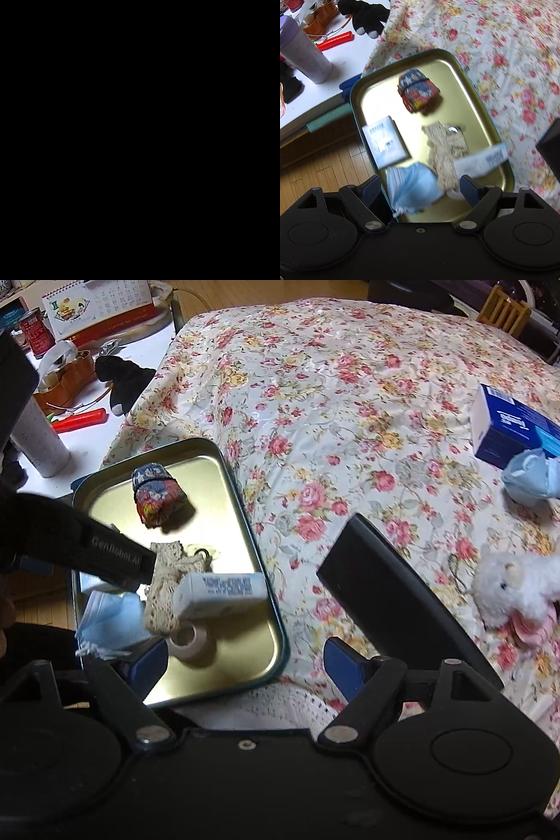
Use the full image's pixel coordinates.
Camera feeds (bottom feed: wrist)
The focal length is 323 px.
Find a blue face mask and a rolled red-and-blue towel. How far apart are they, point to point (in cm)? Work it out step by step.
Blue face mask: pixel (110, 620), depth ~ 28.5 cm
Rolled red-and-blue towel: pixel (156, 495), depth ~ 32.8 cm
Difference in the image plane ~ 13.1 cm
Depth difference = 32.8 - 28.5 = 4.3 cm
Total distance = sqrt(difference in the image plane**2 + depth difference**2) = sqrt(13.1**2 + 4.3**2) = 13.8 cm
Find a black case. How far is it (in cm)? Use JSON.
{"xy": [399, 594], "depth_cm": 19.4}
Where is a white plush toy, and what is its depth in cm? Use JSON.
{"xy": [520, 581], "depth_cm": 17.9}
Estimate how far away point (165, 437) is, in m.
0.395
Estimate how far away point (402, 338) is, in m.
0.402
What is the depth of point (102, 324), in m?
0.527
